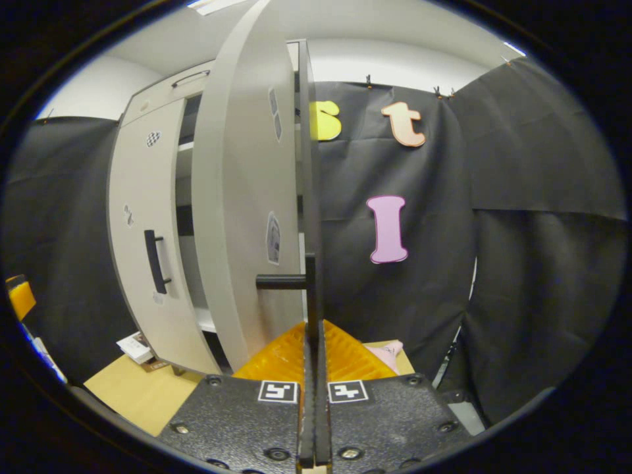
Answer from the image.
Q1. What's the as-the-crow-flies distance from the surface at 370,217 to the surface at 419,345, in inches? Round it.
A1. 34 inches

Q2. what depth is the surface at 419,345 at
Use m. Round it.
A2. 0.92 meters

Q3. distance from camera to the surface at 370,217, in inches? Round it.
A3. 34 inches

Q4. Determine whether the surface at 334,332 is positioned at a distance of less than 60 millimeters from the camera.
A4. no

